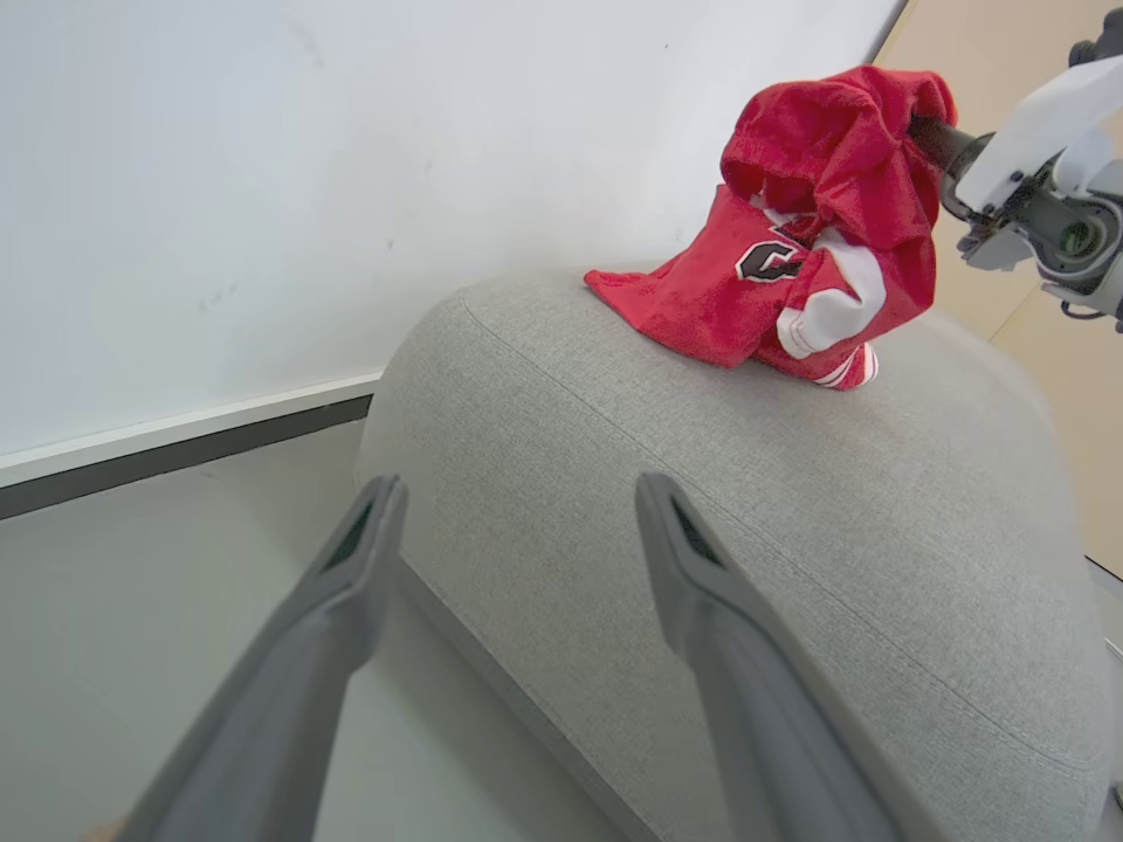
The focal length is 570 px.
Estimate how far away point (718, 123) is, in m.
1.021
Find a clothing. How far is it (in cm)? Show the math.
Location: (800, 276)
Opposite edges: (726, 146), (909, 319)
Span in pixels = √((909 − 726)² + (319 − 146)²) = 252 px
Physical span ≈ 16.7 cm
Depth = focal length × physical span / span in pixels = 570 × 16.7 / 252 = 37.8 cm
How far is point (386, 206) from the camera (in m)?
0.632
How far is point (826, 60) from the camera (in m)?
1.169
